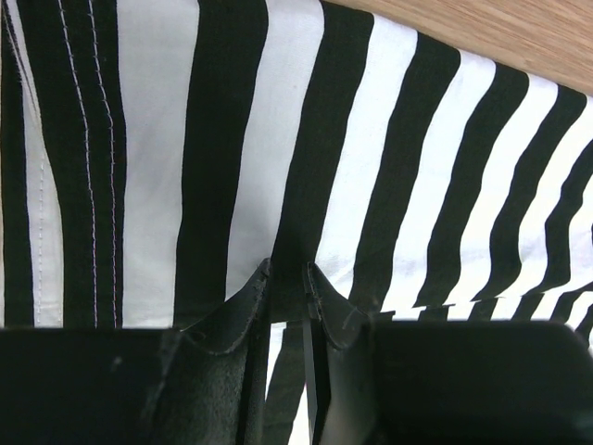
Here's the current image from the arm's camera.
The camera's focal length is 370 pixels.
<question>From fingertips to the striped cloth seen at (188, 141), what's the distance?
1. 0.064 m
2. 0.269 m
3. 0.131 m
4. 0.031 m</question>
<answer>1.</answer>
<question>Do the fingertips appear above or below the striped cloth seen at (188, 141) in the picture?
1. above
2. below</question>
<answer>2.</answer>
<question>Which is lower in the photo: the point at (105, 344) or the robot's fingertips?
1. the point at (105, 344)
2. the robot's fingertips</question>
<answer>1.</answer>
